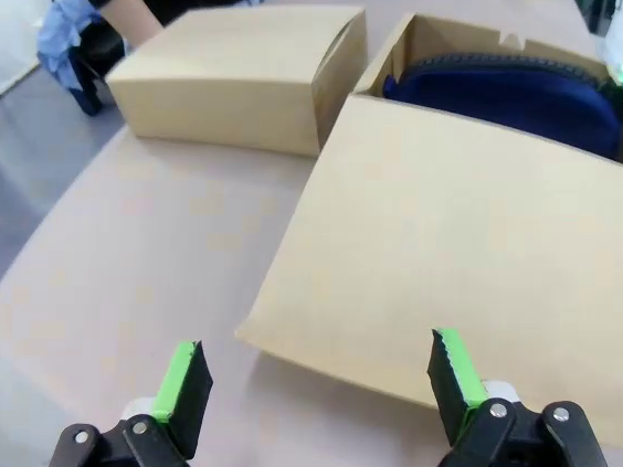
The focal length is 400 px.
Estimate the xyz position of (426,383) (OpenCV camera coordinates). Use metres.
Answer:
(0.056, 0.072, 0.179)

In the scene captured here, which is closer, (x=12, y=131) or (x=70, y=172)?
(x=70, y=172)

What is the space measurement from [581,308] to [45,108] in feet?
9.488

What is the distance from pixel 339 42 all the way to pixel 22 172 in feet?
7.002

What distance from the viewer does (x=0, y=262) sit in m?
1.391

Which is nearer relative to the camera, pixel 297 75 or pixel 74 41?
pixel 297 75

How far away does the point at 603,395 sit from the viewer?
0.161 meters

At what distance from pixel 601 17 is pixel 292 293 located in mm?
2200

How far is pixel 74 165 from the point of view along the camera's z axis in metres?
1.706

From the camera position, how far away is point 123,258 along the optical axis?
0.327 metres

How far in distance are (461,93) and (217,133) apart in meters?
0.234

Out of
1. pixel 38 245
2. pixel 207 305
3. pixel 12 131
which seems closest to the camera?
pixel 207 305

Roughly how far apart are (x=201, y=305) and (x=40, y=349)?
0.520ft

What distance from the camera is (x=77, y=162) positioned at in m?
1.709

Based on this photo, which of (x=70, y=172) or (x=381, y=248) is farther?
(x=70, y=172)

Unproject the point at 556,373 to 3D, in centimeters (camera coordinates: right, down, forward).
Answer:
(12.8, 7.3, 17.3)

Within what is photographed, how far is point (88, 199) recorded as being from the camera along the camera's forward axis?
0.382 m

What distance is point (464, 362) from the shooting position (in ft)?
0.365

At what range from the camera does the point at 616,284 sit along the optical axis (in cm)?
19.0

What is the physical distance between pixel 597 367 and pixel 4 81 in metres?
3.949

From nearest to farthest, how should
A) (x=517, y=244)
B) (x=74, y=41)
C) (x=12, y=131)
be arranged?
1. (x=517, y=244)
2. (x=74, y=41)
3. (x=12, y=131)

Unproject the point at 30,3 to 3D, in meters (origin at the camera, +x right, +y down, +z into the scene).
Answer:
(-2.336, -1.920, 2.329)

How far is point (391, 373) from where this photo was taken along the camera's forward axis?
0.185m
